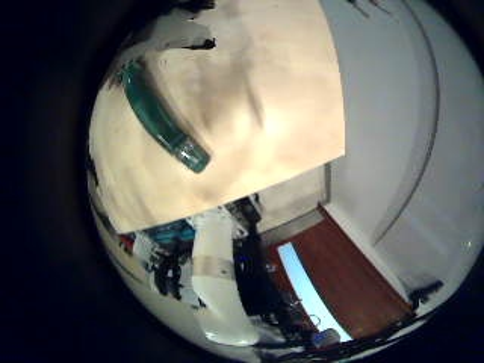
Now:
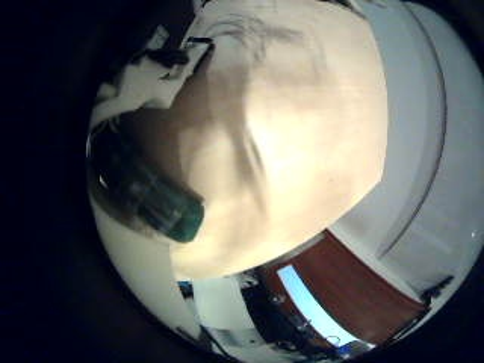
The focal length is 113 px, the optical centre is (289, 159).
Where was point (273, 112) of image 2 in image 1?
[245, 110]
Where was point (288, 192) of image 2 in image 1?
[254, 146]
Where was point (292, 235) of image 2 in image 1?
[261, 175]
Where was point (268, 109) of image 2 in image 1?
[243, 109]
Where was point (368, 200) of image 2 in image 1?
[362, 185]
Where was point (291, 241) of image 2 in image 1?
[260, 180]
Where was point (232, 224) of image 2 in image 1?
[228, 160]
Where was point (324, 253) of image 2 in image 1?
[320, 234]
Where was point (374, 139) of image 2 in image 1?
[323, 121]
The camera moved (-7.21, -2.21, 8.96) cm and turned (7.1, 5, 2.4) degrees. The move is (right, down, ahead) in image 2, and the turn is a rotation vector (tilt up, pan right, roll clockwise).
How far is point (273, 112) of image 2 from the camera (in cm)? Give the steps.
In image 1: (245, 110)
Lens distortion: too large to triangulate
Depth by eye ≈ 6.4 cm
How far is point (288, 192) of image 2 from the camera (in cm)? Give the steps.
In image 1: (254, 146)
Lens distortion: small
Without the rotation = (254, 146) rotated by (-7.1, -5, -2.4) degrees = (243, 162)
Parallax in x = 243 − 288 = -45 px
Pixels from centre = 243 − 289 = -46 px
Depth = (focal length × move right − pixels from centre × move ahead) ÷ parallax = (113 × (-7.21) − (-46) × 8.96) ÷ (-45) = (-814.73 − (-412.16)) ÷ (-45) = -402.57 ÷ (-45) = 8.9 cm
